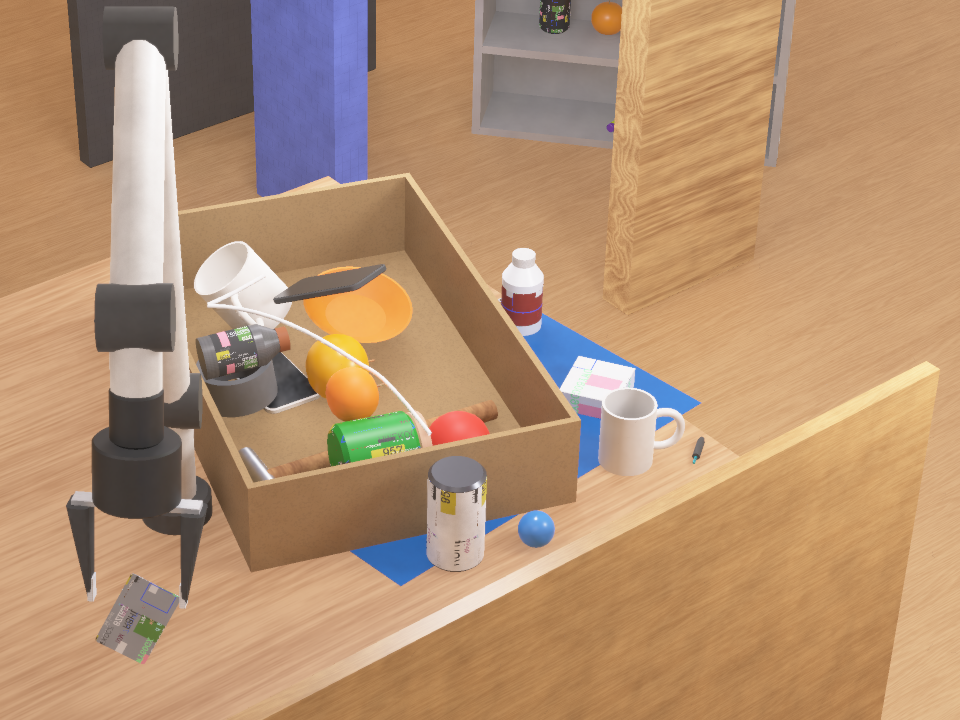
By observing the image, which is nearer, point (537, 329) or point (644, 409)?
point (644, 409)

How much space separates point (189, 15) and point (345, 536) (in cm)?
214.2

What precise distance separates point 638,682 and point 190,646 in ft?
1.617

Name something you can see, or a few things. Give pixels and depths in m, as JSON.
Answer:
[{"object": "bottle", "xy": [240, 349], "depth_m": 2.818}, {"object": "plate", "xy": [363, 310], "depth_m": 3.006}]

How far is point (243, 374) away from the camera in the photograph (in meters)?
2.928

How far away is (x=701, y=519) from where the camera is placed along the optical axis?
2.359 meters

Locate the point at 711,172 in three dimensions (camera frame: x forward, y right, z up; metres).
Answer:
(4.162, 0.415, 0.336)

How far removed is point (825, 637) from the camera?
103.91 inches

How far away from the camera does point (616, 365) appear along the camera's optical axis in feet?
9.656

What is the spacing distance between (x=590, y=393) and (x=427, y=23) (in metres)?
2.405

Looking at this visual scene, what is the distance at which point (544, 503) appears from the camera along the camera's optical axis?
274.2 cm

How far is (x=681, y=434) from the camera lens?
9.216 ft

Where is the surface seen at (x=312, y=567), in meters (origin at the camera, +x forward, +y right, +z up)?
(2.646, -0.191, -0.236)

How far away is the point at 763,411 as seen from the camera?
156.34 inches

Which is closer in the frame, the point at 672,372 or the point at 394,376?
the point at 394,376

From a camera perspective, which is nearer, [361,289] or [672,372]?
[361,289]

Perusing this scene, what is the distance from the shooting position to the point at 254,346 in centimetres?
282.3

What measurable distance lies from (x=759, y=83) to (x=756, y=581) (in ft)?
5.947
